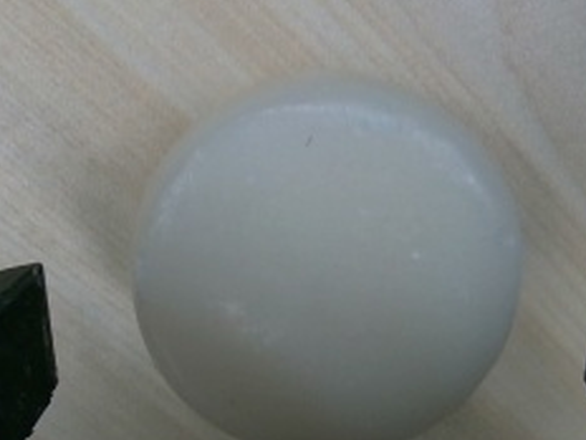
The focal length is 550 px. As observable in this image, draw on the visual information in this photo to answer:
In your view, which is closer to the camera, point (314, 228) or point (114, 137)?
point (314, 228)

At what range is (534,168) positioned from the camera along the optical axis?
0.120 m

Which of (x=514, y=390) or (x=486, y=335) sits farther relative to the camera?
(x=514, y=390)

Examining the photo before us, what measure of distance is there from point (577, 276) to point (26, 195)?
123 mm

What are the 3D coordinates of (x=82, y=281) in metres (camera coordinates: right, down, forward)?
(-0.048, 0.014, 0.121)

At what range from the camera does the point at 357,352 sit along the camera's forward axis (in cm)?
8.4

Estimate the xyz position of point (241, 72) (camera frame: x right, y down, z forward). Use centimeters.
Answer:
(-1.1, -3.0, 11.4)

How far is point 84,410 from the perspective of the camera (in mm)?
127

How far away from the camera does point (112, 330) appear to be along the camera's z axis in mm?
124

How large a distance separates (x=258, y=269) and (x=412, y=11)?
0.065 m

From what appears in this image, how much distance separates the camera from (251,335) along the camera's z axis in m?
0.084

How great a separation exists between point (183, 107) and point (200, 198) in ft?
0.128

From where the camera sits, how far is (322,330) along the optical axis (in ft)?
0.273

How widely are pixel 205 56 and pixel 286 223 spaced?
49 mm

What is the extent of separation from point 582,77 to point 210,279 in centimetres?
8.8

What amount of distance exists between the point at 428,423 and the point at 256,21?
8.2cm

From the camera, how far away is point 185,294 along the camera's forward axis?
8.4 cm

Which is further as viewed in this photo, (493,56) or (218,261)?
(493,56)

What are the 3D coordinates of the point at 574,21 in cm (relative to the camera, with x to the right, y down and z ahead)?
(5.7, -4.0, 11.5)

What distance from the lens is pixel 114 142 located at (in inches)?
4.55

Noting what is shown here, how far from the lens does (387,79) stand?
0.378ft
